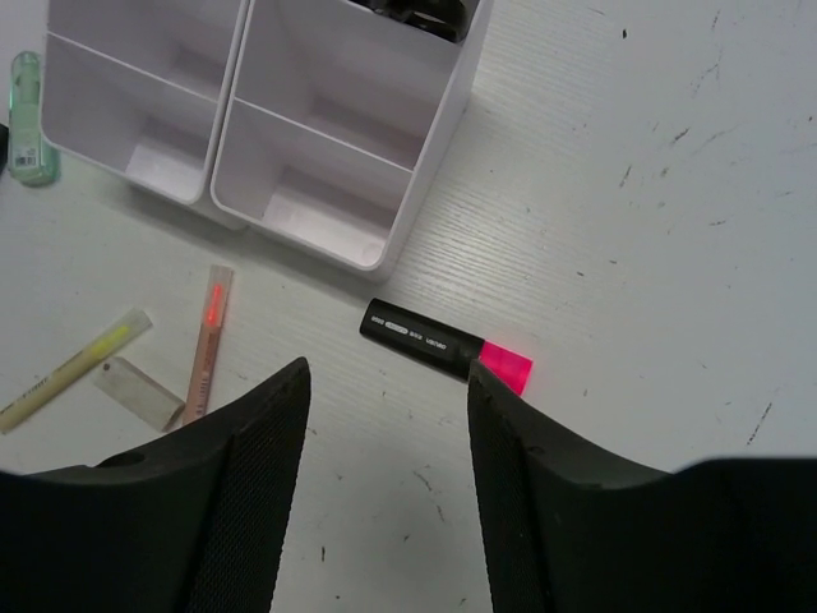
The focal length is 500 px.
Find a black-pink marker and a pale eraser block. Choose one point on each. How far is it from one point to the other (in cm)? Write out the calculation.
Black-pink marker: at (429, 341), depth ≈ 30.1 cm
Pale eraser block: at (120, 379), depth ≈ 30.7 cm
Difference in the image plane ≈ 19.3 cm
Depth difference = 30.7 − 30.1 = 0.6 cm
Total distance = √(difference in the image plane² + depth difference²) = √(19.3² + 0.6²) = 19.3 cm
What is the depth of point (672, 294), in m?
0.311
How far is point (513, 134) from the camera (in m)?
0.319
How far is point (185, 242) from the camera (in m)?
0.322
